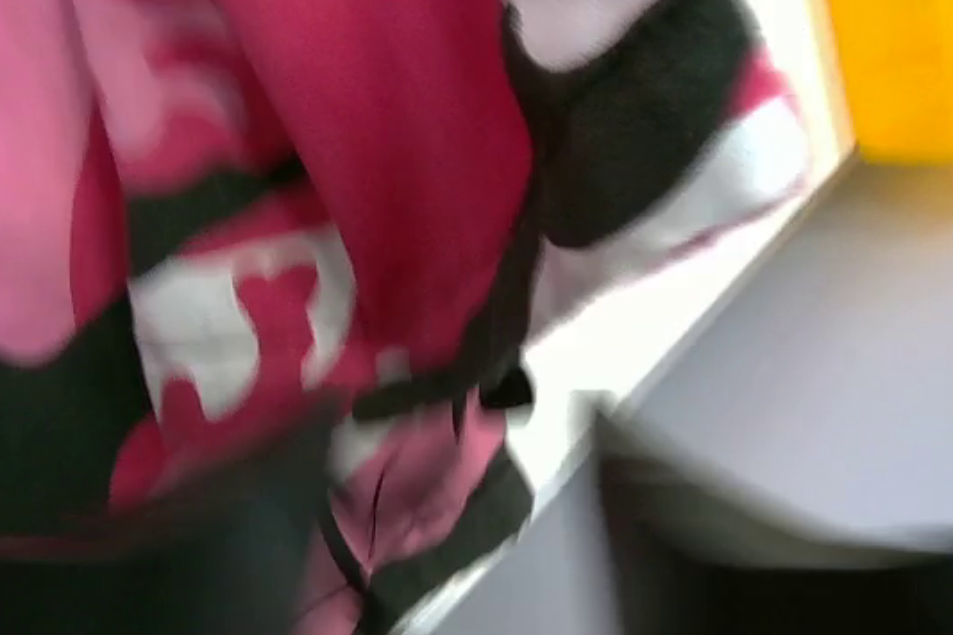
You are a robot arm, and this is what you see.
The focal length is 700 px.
<question>How far is it, along the gripper's heading, from the fingertips to the cuff at (362, 154)?</question>
<answer>36 mm.</answer>
<question>Relative to my fingertips, how far to the side is the cuff at (362, 154)?</question>
<answer>Left: 20 mm.</answer>
<question>What advance is still needed to bring the fingertips level with the tray at (918, 33)?</question>
<answer>204 mm.</answer>
<question>How far must the arm move sideways so the gripper is aligned with the tray at (918, 33)?</question>
<answer>Right: 188 mm.</answer>
